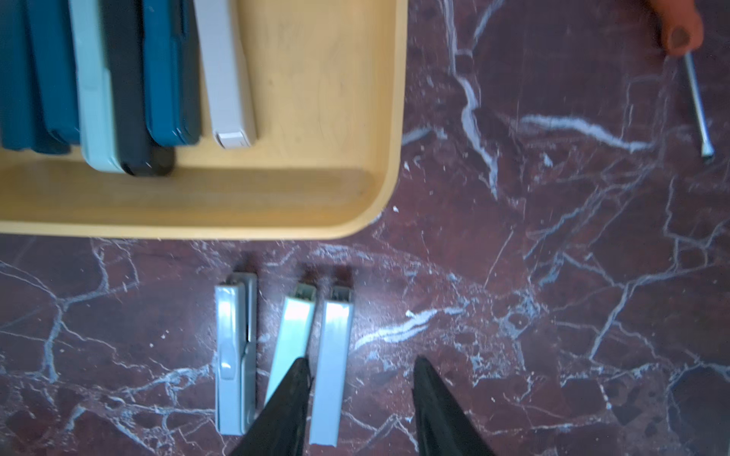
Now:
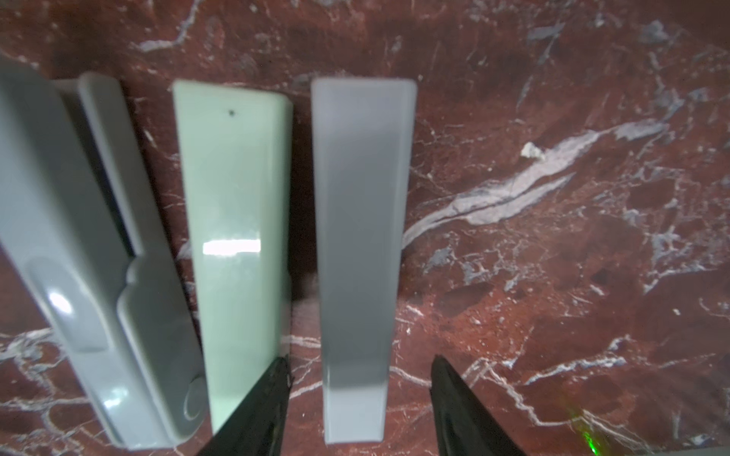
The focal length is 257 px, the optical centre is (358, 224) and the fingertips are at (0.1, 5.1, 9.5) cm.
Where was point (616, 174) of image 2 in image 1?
[447, 327]
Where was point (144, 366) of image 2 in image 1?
[242, 390]
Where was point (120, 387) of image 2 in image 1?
[231, 398]
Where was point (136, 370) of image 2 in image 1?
[240, 391]
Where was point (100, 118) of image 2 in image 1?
[251, 292]
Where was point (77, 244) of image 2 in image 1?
[238, 337]
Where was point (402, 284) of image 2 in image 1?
[354, 367]
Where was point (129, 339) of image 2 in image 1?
[241, 376]
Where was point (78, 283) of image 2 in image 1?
[234, 351]
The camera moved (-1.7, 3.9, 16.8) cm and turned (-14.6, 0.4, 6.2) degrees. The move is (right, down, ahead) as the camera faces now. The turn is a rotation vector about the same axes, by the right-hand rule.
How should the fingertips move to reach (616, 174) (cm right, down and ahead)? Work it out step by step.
In image 1: (447, 327)
Lens distortion: small
Corrected for the turn = (447, 327) rotated by (14.6, -0.4, -6.2) degrees = (446, 247)
Shift in x = 446 - 616 = -170 px
Pixels from centre = 446 - 358 = 88 px
Depth = (focal length · move right - pixels from centre · move ahead) / shift = (257 · (-1.7) - 88 · 16.8) / (-170) = (-436.9 - 1478.4) / (-170) = -1915.3 / (-170) = 11.3 cm
Right of the camera ≈ 11.4 cm
Down from the camera ≈ -2.0 cm
From the fingertips = (right, down, depth) - fingertips = (11.4, -2.0, 11.3) - (0.1, 5.1, 9.5) = (11.3, -7.1, 1.8) cm
Would the fingertips close on that exact spot? no
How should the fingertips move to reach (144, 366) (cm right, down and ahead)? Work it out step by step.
In image 1: (242, 390)
Lens distortion: small
Corrected for the turn = (242, 390) rotated by (14.6, -0.4, -6.2) degrees = (267, 319)
Shift in x = 267 - 144 = 123 px
Pixels from centre = 267 - 358 = -91 px
Depth = (focal length · move right - pixels from centre · move ahead) / shift = (257 · (-1.7) - (-91) · 16.8) / 123 = (-436.9 - (-1528.8)) / 123 = 1091.9 / 123 = 8.9 cm
Right of the camera ≈ -7.4 cm
Down from the camera ≈ 4.6 cm
From the fingertips = (right, down, depth) - fingertips = (-7.4, 4.6, 8.9) - (0.1, 5.1, 9.5) = (-7.5, -0.5, -0.6) cm
Would the fingertips close on that exact spot? no
